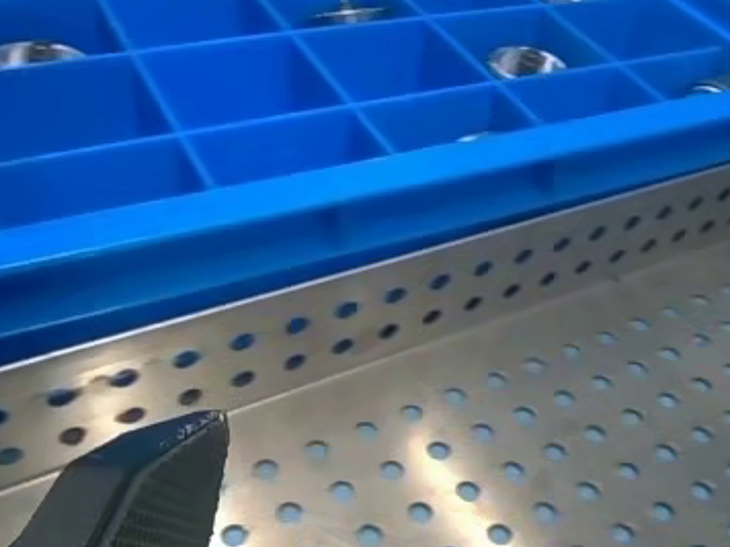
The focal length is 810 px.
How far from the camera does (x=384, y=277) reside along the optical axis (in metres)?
0.24

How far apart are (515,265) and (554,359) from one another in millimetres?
35

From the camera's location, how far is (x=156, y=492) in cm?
7.7

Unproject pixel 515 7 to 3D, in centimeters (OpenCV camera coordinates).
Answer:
(6.8, -12.0, 37.4)

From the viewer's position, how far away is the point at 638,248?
0.983 ft

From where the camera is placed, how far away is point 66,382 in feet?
0.67

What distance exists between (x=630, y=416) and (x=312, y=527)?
111 millimetres

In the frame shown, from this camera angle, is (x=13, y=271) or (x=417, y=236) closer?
(x=13, y=271)

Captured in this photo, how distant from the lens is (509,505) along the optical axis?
0.746 ft

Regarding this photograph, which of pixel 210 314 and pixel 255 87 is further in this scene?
pixel 255 87

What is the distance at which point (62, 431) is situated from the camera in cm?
21.3

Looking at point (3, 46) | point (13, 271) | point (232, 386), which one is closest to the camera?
point (13, 271)

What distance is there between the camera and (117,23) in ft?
1.07

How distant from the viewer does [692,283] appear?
12.09 inches

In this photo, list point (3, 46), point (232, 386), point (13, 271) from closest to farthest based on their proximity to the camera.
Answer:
point (13, 271), point (232, 386), point (3, 46)

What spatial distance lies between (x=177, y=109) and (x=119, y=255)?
0.13 meters

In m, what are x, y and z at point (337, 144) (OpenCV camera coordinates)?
(-0.010, -0.046, 0.301)

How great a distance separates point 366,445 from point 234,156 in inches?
4.35

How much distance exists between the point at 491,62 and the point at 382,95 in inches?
1.95

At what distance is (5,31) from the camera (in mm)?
327

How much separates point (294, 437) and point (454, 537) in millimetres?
55

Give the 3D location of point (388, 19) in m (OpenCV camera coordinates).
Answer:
(0.010, -0.104, 0.344)

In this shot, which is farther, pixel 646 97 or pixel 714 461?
pixel 646 97
